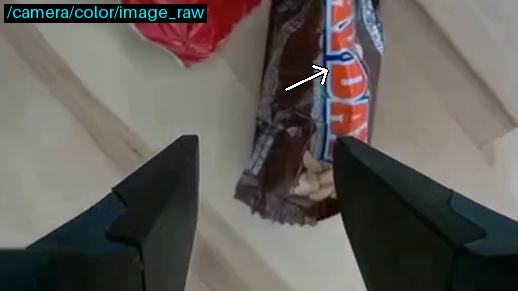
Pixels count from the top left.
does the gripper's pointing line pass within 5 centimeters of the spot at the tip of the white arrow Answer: yes
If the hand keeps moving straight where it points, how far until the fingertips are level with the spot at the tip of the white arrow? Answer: 0.5 centimeters
